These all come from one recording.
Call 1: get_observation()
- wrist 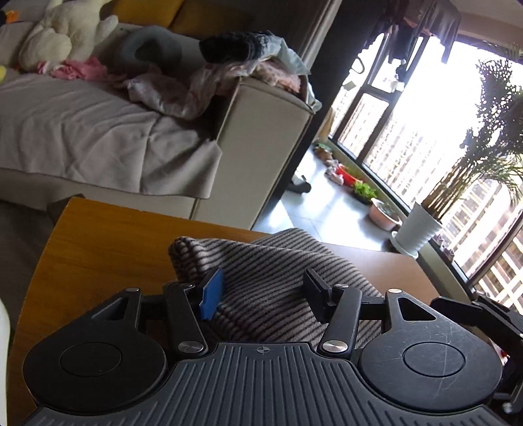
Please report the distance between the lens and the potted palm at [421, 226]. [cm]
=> 157.2
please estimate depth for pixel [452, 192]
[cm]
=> 143.5
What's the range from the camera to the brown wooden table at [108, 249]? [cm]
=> 17.9
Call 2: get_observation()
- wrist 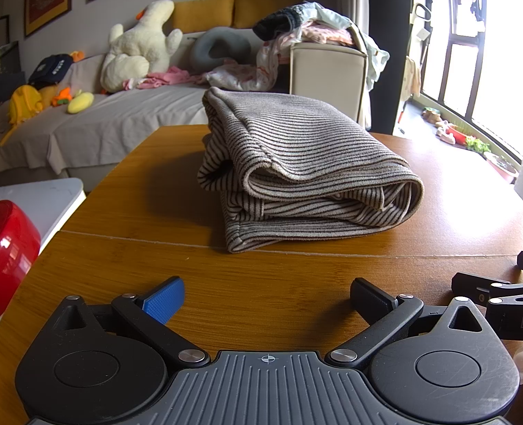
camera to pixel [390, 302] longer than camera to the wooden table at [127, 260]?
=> nope
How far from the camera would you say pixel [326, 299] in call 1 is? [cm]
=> 10.5
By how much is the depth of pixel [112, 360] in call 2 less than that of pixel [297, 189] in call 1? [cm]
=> 172.3
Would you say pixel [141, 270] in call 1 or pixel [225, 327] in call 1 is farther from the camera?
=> pixel [141, 270] in call 1
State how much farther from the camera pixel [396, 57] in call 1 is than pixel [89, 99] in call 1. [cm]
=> 139.0
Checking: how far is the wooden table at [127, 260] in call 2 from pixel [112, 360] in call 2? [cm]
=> 13.4
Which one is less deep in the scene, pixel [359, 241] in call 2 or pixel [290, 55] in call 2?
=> pixel [359, 241] in call 2
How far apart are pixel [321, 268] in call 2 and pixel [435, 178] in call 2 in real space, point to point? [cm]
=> 22.2
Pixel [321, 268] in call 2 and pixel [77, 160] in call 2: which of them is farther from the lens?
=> pixel [77, 160] in call 2
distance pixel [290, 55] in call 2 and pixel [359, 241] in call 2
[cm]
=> 70.5
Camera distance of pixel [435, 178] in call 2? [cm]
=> 27.0
